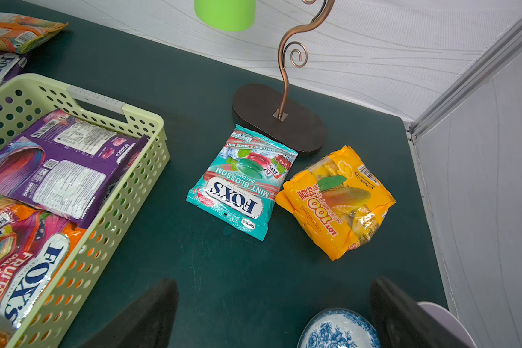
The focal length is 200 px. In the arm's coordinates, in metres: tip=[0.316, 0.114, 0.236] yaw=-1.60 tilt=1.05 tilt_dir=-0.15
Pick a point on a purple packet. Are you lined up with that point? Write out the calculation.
Purple packet: at (61, 166)
Going straight down, the gripper lands at: (238, 306)
Gap right in the image ≈ -0.251 m
Gap up in the image ≈ 0.141 m
Image right, in the arm's axes = (cos(yaw), sin(yaw)) = (cos(-1.60), sin(-1.60)) = (-0.029, -1.000)
Image up, in the arm's axes = (-sin(yaw), cos(yaw)) = (1.000, -0.029)
Move = gap right × image right + gap up × image up = -0.251 × (-0.029, -1.000) + 0.141 × (1.000, -0.029) = (0.148, 0.247) m
New position = tip + move = (0.316, 0.114) + (0.148, 0.247) = (0.464, 0.361) m
Distance to move = √(0.148² + 0.247²) = 0.288 m
Lined up (within 0.02 m)? 0.288 ≥ 0.02, so no
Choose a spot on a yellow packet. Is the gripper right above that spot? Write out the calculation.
Yellow packet: at (336, 199)
Going straight down, the gripper lands at: (238, 306)
Gap right in the image ≈ 0.145 m
Gap up in the image ≈ 0.145 m
Image right, in the arm's axes = (cos(yaw), sin(yaw)) = (cos(-1.60), sin(-1.60)) = (-0.029, -1.000)
Image up, in the arm's axes = (-sin(yaw), cos(yaw)) = (1.000, -0.029)
Move = gap right × image right + gap up × image up = 0.145 × (-0.029, -1.000) + 0.145 × (1.000, -0.029) = (0.141, -0.149) m
New position = tip + move = (0.316, 0.114) + (0.141, -0.149) = (0.457, -0.035) m
Distance to move = √(0.141² + (-0.149)²) = 0.205 m
Lined up (within 0.02 m)? 0.205 ≥ 0.02, so no
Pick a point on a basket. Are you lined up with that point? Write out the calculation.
Basket: at (79, 273)
Going straight down, the gripper lands at: (238, 306)
Gap right in the image ≈ -0.181 m
Gap up in the image ≈ 0.025 m
Image right, in the arm's axes = (cos(yaw), sin(yaw)) = (cos(-1.60), sin(-1.60)) = (-0.029, -1.000)
Image up, in the arm's axes = (-sin(yaw), cos(yaw)) = (1.000, -0.029)
Move = gap right × image right + gap up × image up = -0.181 × (-0.029, -1.000) + 0.025 × (1.000, -0.029) = (0.030, 0.180) m
New position = tip + move = (0.316, 0.114) + (0.030, 0.180) = (0.346, 0.294) m
Distance to move = √(0.030² + 0.180²) = 0.182 m
Lined up (within 0.02 m)? 0.182 ≥ 0.02, so no
